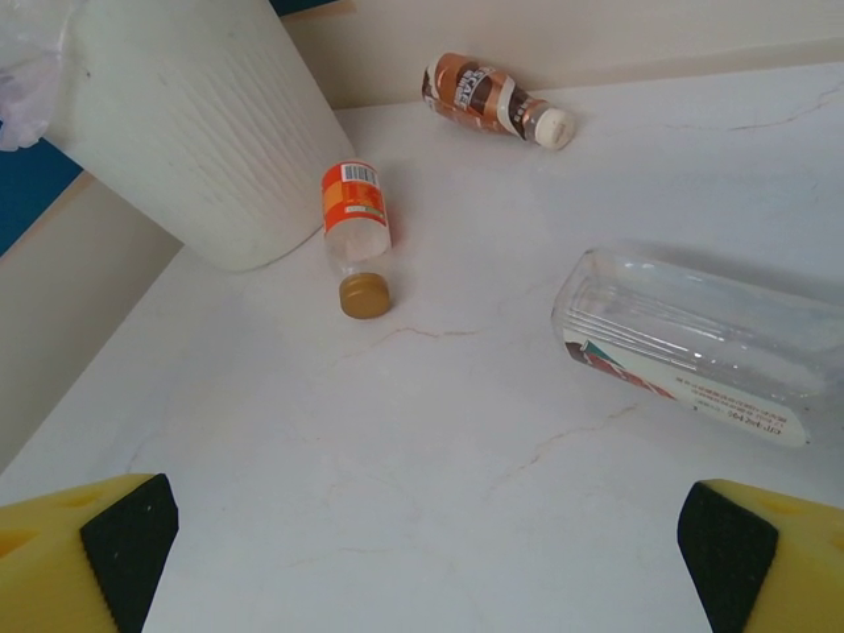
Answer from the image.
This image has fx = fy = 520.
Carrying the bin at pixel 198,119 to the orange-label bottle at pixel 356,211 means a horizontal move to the right in the frame.
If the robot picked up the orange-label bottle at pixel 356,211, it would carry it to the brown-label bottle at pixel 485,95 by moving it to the right in the frame.
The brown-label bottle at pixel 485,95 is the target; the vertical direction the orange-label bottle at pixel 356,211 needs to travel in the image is up.
